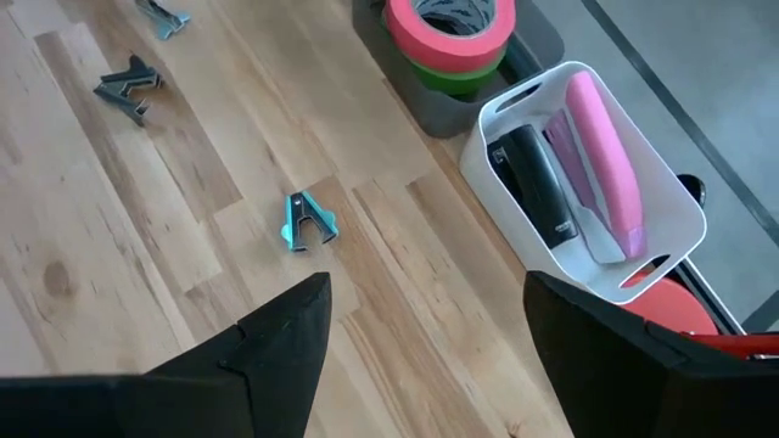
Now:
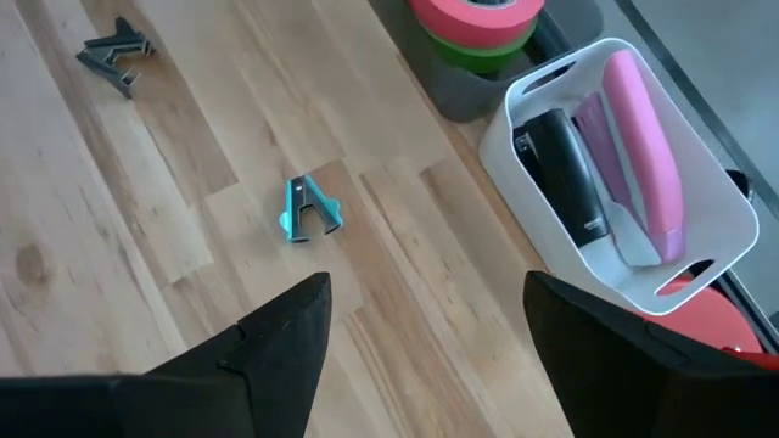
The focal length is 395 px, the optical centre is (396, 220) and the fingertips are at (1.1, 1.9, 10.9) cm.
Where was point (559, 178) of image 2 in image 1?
[531, 186]
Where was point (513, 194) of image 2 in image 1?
[491, 201]
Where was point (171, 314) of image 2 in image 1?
[185, 321]
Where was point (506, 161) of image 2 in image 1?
[484, 172]
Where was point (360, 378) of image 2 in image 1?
[359, 373]
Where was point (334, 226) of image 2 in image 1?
[331, 236]
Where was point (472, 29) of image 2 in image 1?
[448, 57]
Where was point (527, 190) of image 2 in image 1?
[503, 198]
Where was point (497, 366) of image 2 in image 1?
[481, 357]
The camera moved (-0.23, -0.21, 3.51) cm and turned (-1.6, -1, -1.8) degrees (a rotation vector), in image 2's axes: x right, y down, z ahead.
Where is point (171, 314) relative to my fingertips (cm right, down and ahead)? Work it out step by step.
Match in image 1: (185, 321)
Lens distortion: small
With the camera's turn undone = (185, 321) rotated by (1.6, 1, 1.8) degrees = (192, 302)
Parallax in x = 192 - 171 = 21 px
Pixels from centre = 192 - 396 = -204 px
Depth = (focal length * move right - pixels from centre * move ahead) / parallax = (395 * (-0.23) - (-204) * 3.51) / 21 = (-90.85 - (-716.04)) / 21 = 625.19 / 21 = 29.8 cm
Right of the camera ≈ -17.2 cm
Down from the camera ≈ 7.2 cm
From the fingertips = (right, down, depth) - fingertips = (-17.2, 7.2, 29.8) - (1.1, 1.9, 10.9) = (-18.3, 5.3, 18.9) cm
Between the fingers? no
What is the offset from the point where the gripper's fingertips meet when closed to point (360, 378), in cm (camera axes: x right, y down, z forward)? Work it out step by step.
Match in image 1: (359, 373)
Lens distortion: small
With the camera's turn undone = (359, 373) rotated by (1.6, 1, 1.8) degrees = (362, 359)
Parallax in y = 359 - 378 = -19 px
Pixels from centre = 359 - 220 = 139 px
Depth = (focal length * move down - pixels from centre * move ahead) / parallax = (395 * (-0.21) - 139 * 3.51) / (-19) = (-82.95 - 487.89) / (-19) = -570.84 / (-19) = 30.0 cm
Right of the camera ≈ -2.7 cm
Down from the camera ≈ 12.2 cm
From the fingertips = (right, down, depth) - fingertips = (-2.7, 12.2, 30.0) - (1.1, 1.9, 10.9) = (-3.8, 10.3, 19.1) cm
Between the fingers? no
